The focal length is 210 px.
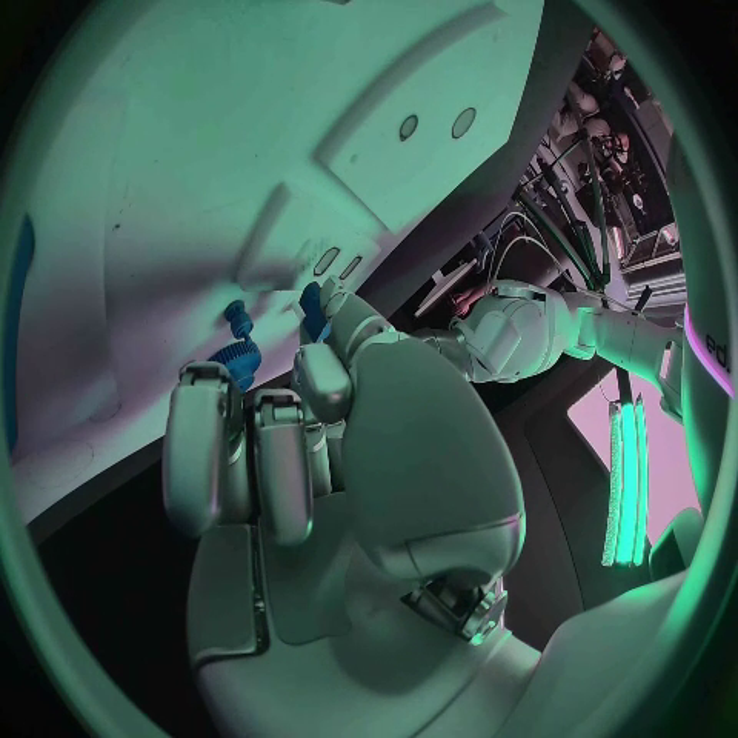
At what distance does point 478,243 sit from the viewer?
1159mm

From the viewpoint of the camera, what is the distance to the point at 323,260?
0.13 m

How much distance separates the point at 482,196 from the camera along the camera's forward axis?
25.1 cm

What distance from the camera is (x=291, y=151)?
61 millimetres

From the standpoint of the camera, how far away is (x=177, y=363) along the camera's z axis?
3.96 inches

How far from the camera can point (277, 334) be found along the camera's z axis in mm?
190

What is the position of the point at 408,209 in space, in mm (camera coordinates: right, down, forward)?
(37, -105, 149)

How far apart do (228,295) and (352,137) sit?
91 mm

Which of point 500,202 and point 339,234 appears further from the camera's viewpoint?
point 500,202

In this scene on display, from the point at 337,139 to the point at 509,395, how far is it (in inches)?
122.24

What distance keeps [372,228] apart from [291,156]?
95mm

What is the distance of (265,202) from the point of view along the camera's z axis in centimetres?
7.2

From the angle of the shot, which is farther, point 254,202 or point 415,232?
point 415,232

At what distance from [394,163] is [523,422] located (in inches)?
109.85

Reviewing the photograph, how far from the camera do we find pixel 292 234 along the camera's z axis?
91mm

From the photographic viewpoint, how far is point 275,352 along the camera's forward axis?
22.5cm

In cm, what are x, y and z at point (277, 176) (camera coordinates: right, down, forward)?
(-3.5, -6.3, 6.6)

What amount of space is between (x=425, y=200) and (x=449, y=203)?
0.277 feet

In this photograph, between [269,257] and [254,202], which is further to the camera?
[269,257]

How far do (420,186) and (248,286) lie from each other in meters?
0.13

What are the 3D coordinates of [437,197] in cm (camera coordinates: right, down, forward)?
(7.1, -13.1, 16.5)

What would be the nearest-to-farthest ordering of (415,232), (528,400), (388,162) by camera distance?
1. (388,162)
2. (415,232)
3. (528,400)

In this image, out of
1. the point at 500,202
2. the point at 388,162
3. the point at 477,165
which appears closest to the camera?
the point at 388,162
